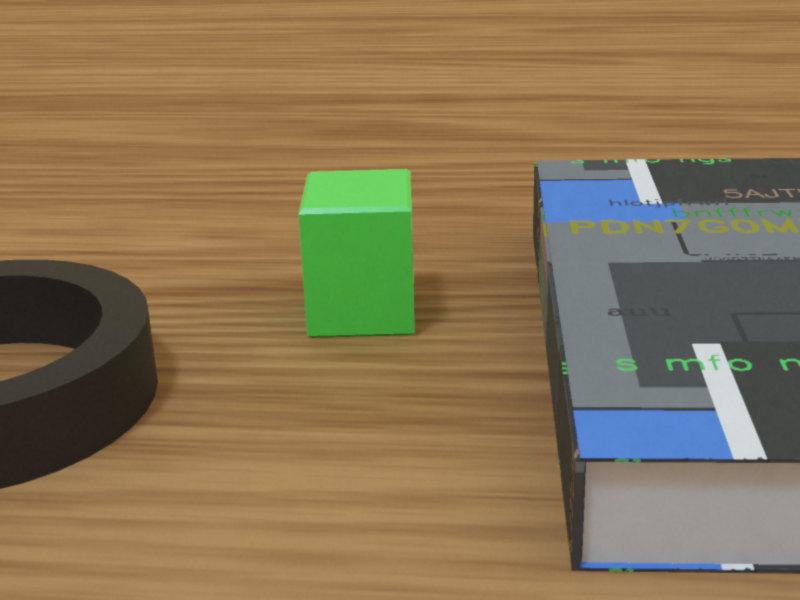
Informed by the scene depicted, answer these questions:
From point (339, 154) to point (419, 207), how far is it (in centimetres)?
8.3

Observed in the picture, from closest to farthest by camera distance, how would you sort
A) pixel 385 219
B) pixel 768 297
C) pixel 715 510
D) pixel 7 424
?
1. pixel 715 510
2. pixel 7 424
3. pixel 768 297
4. pixel 385 219

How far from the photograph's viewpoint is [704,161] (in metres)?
0.437

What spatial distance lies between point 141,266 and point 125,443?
0.127 meters

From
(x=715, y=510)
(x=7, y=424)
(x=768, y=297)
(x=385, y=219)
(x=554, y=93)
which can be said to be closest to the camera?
(x=715, y=510)

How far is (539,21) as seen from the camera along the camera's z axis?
0.815 meters

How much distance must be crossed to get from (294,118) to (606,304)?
0.323 meters

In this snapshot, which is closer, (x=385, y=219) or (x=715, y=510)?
(x=715, y=510)

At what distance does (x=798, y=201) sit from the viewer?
396 millimetres

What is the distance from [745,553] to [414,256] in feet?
0.664

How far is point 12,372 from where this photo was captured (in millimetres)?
367

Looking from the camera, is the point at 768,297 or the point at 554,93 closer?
the point at 768,297

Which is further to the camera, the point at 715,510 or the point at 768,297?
the point at 768,297

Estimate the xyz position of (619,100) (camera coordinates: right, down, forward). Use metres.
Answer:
(0.116, -0.106, 0.627)

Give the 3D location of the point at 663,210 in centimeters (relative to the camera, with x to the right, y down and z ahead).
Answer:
(8.7, -3.0, 39.3)

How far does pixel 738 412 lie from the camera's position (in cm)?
27.3

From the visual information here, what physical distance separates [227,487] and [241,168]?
26.2 centimetres

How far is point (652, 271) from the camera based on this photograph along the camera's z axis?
34.7 centimetres

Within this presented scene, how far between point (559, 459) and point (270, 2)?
2.204 ft

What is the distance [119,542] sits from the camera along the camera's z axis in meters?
0.285

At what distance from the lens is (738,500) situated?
26.2 centimetres

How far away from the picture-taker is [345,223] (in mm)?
365

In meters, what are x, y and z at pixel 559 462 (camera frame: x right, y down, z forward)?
(0.042, 0.042, 0.310)
